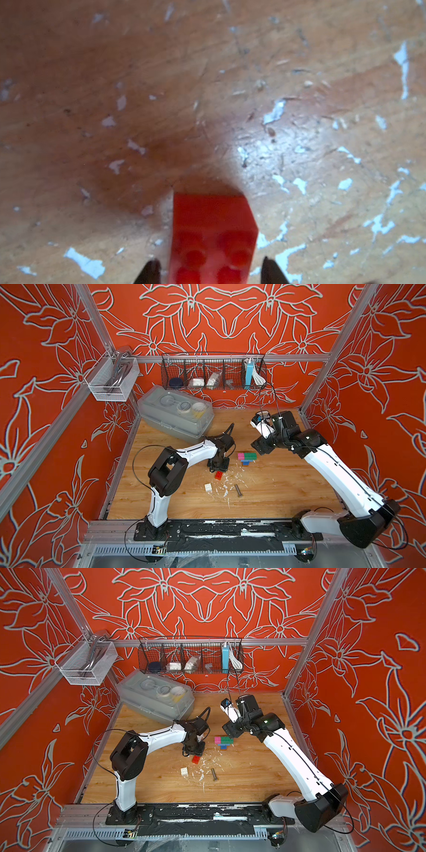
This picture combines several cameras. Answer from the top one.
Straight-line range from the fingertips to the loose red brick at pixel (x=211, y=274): 6 millimetres.
